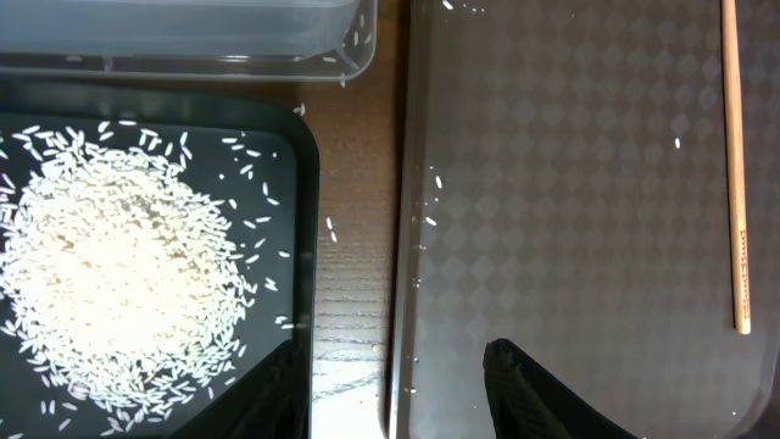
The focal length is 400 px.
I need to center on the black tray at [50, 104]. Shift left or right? left
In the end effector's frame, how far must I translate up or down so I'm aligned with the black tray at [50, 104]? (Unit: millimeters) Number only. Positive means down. -42
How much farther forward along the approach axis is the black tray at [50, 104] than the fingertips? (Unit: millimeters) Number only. 105
